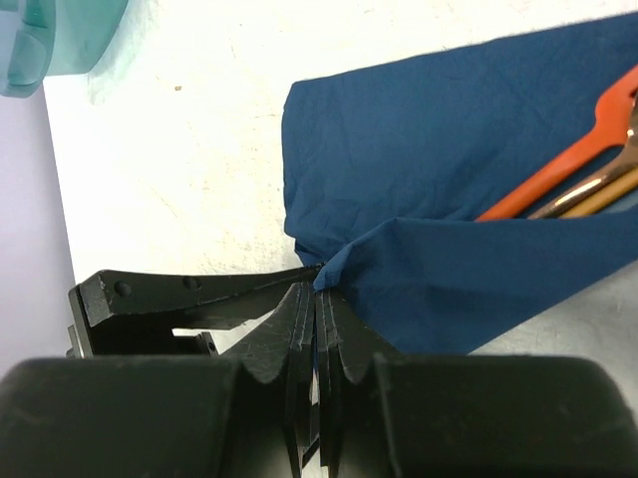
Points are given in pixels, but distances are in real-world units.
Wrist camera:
How far is point (125, 42) located from point (559, 55)?
Answer: 37.0 cm
How far is point (68, 29) located from point (43, 48)?
Answer: 2.8 cm
How far is point (240, 90) located from point (106, 262)?
Answer: 36.0 cm
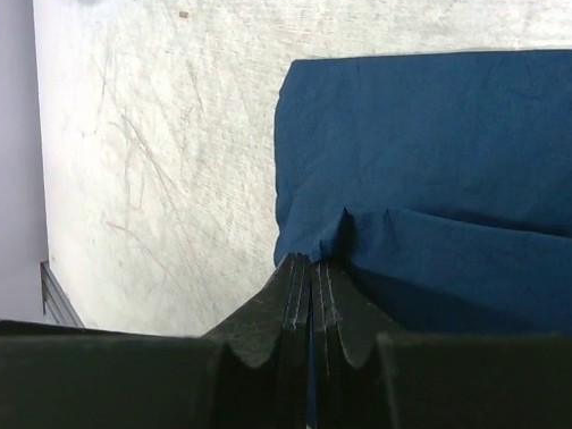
How far is point (86, 266) located from point (11, 262)?
Answer: 24.0 cm
How far is point (454, 146) located from point (368, 279)?
Answer: 5.4 cm
How far is point (510, 338) located from point (356, 87)?
Answer: 13.9 cm
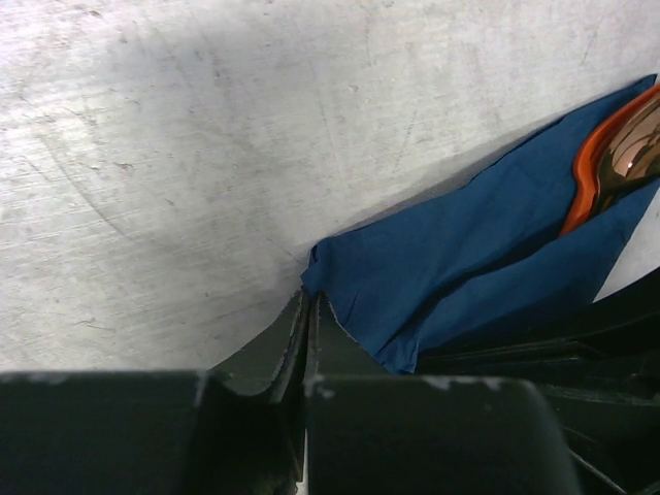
How far is point (476, 325) located from point (581, 124)?
Answer: 9.5 cm
How far is point (90, 328) located from point (656, 310)?
Answer: 19.1 cm
How far is point (485, 303) located from point (393, 361)?
Answer: 4.6 cm
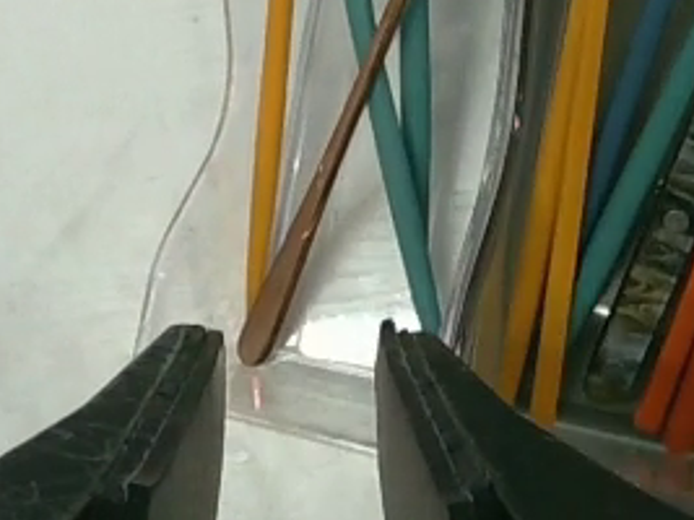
How far is point (575, 253) located from point (45, 321)?
Answer: 17.9 cm
How far is point (240, 253) located from point (466, 430)?
Answer: 22.9 cm
How far is point (170, 237) located from point (76, 40)?
Answer: 7.7 cm
